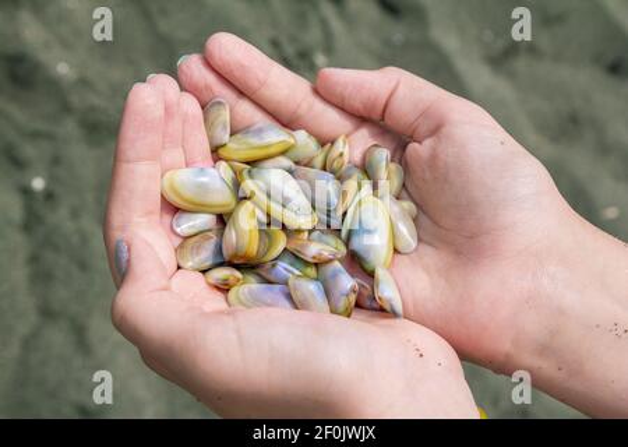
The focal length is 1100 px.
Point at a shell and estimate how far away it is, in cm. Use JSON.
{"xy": [257, 143], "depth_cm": 43.7}
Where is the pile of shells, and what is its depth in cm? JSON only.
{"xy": [290, 218], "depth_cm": 42.6}
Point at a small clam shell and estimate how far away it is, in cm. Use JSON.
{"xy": [371, 235], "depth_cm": 42.4}
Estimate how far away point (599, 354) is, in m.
0.42
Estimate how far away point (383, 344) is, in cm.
37.7
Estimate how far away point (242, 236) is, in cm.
41.1
